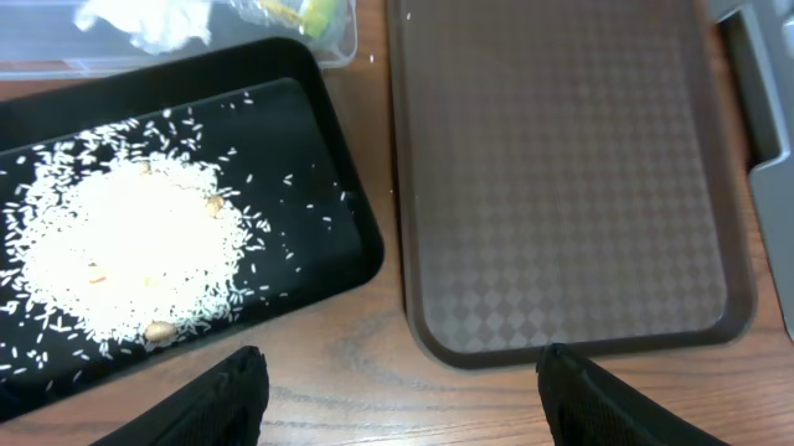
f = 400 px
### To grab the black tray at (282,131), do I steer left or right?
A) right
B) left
B) left

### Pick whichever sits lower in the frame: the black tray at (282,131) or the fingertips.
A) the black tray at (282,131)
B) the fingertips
B) the fingertips

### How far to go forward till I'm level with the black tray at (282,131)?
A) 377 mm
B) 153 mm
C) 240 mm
C) 240 mm

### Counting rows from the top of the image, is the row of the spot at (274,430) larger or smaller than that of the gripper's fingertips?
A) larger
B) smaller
A) larger

